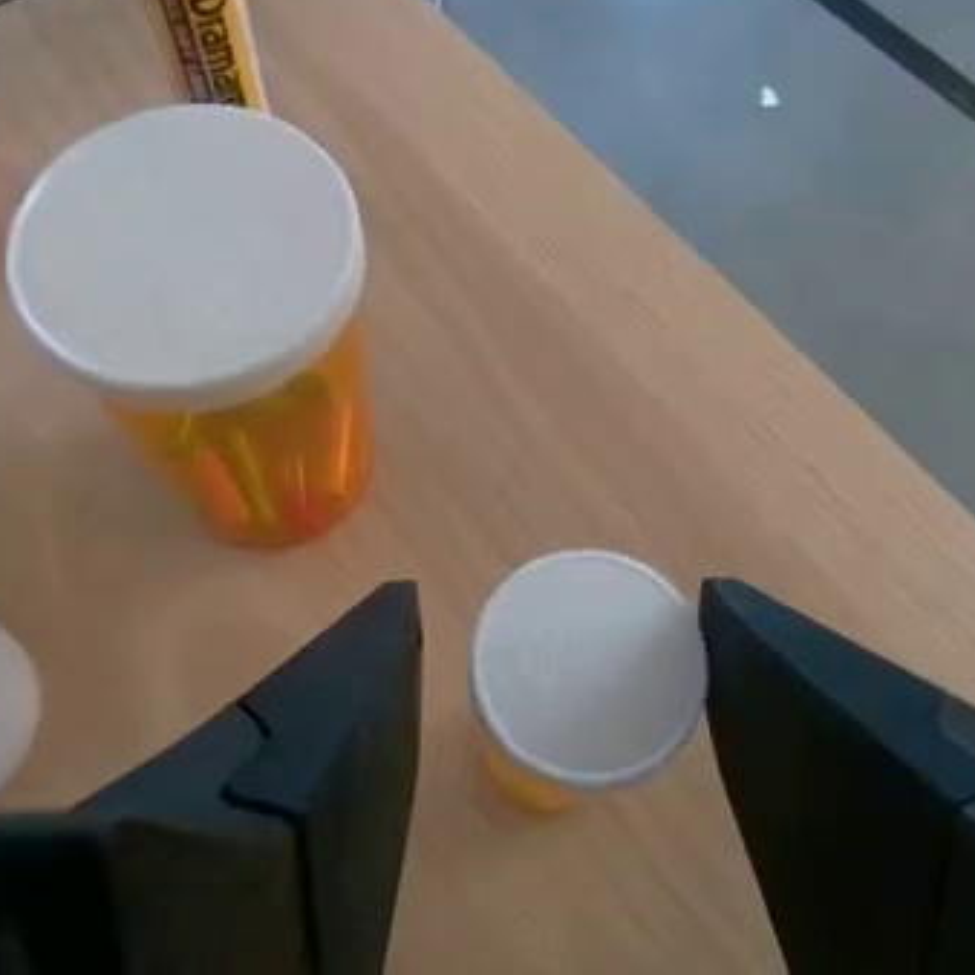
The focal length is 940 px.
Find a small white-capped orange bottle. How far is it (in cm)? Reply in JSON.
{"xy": [589, 685], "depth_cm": 10.0}
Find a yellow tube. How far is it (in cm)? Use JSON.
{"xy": [203, 27], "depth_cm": 16.8}
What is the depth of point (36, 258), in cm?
11.8
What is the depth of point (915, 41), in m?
1.647
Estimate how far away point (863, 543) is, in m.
0.176
